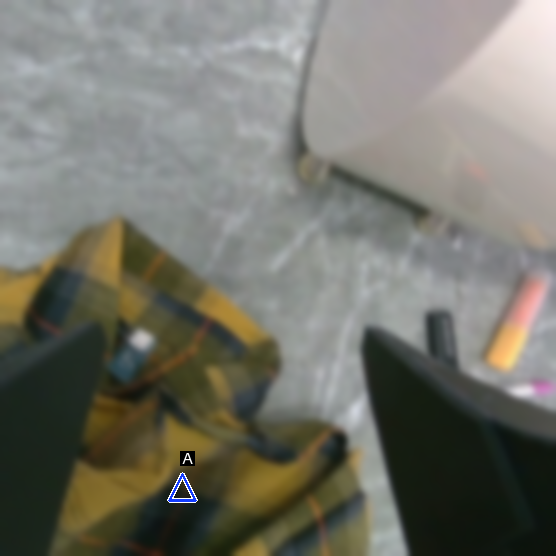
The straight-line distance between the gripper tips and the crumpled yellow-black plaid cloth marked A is 6.7in.
